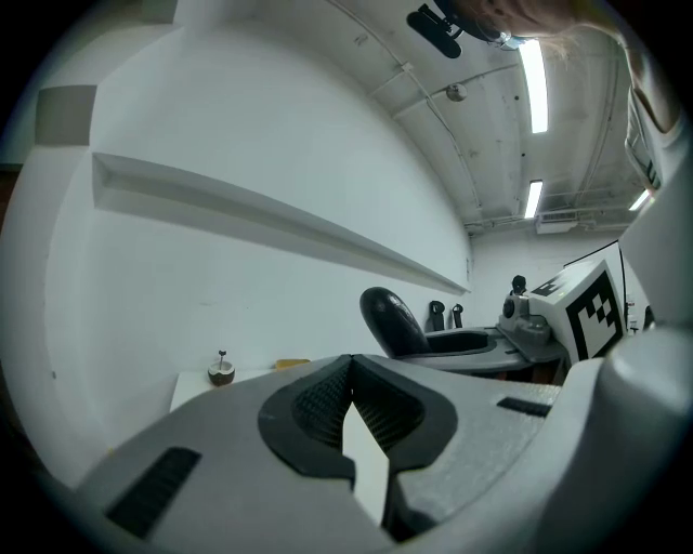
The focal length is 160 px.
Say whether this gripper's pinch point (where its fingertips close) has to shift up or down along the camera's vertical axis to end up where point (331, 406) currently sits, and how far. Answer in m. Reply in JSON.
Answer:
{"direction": "down", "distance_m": 0.020}

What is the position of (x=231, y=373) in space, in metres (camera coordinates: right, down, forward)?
(-0.446, 0.377, 0.485)

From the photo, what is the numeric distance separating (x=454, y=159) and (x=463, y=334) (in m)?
3.071

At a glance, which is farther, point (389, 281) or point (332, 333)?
point (389, 281)

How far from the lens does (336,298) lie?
3.340ft

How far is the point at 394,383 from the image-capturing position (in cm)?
6.7

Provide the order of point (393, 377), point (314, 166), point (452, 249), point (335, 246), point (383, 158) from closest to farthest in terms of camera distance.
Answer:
point (393, 377) → point (314, 166) → point (335, 246) → point (383, 158) → point (452, 249)

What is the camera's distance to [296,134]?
69.9cm

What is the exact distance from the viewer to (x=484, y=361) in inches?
3.29

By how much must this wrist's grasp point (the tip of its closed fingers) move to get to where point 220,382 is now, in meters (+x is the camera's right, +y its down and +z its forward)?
(-0.480, 0.343, 0.334)

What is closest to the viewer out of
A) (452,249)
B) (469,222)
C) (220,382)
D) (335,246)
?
(220,382)

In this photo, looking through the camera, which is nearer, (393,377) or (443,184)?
(393,377)

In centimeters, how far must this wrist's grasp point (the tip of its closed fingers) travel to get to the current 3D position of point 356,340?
108.9

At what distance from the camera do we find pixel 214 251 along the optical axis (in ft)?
1.947

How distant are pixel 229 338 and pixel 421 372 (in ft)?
2.674

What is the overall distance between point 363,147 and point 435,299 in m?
2.076

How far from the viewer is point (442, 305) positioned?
6.925 feet

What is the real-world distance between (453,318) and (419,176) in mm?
2576

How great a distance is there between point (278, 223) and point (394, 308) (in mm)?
829

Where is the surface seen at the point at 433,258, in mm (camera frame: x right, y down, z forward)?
(1012, -201, 1827)

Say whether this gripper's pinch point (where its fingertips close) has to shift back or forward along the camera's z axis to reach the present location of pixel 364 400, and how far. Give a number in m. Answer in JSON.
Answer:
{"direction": "back", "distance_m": 0.023}

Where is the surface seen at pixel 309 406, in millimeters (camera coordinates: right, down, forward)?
(-18, 61, 62)

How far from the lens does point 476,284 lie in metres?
3.877

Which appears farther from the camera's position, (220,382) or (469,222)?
(469,222)

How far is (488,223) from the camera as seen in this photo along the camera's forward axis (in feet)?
10.918

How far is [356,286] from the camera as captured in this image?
114.5 centimetres

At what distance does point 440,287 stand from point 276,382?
2689 millimetres
